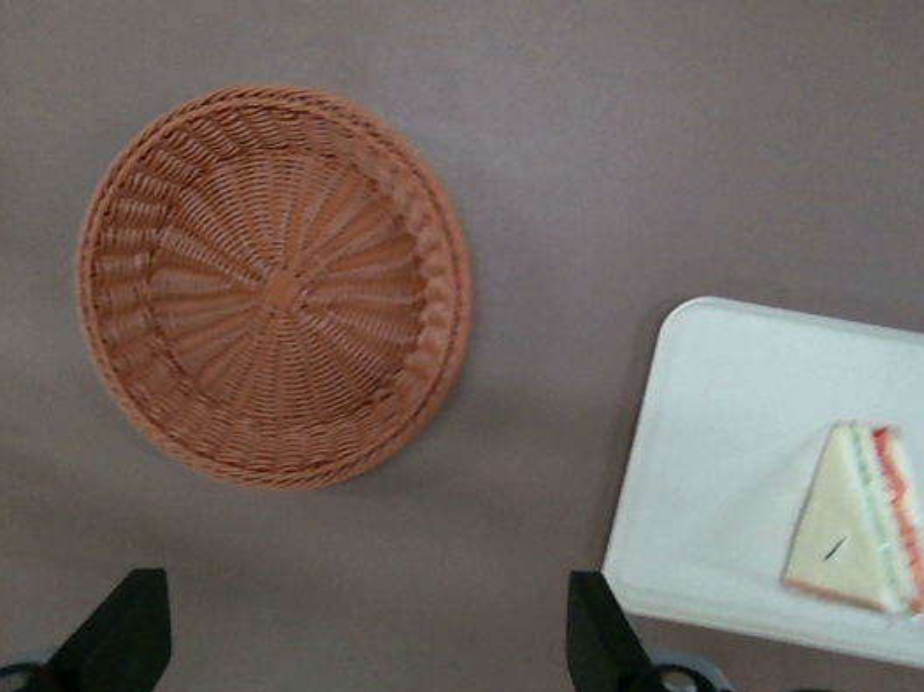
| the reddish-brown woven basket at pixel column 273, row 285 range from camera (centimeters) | 53.4 |
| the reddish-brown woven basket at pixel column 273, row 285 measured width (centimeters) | 28.8 |
